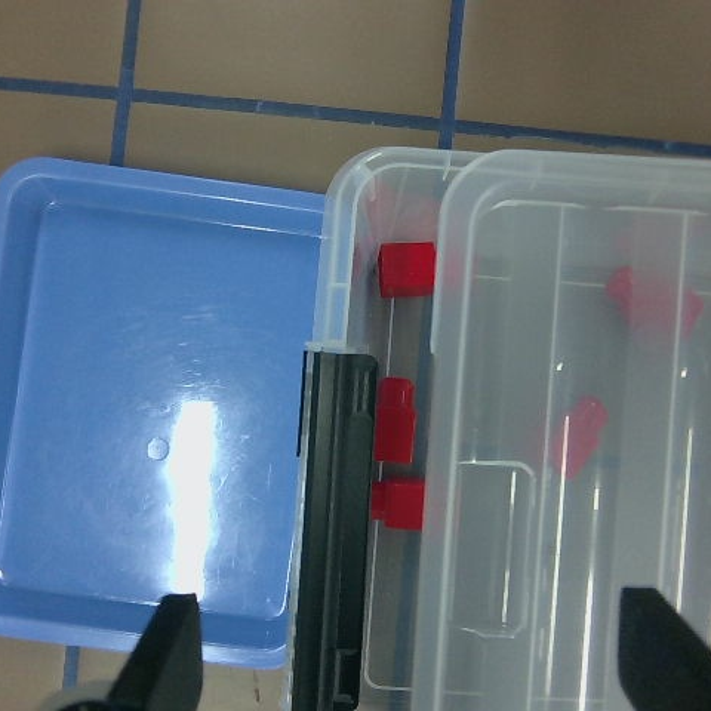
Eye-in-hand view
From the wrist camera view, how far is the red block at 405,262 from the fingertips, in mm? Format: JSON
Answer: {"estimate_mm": 323}
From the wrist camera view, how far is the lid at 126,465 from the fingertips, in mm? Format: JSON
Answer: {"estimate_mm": 376}
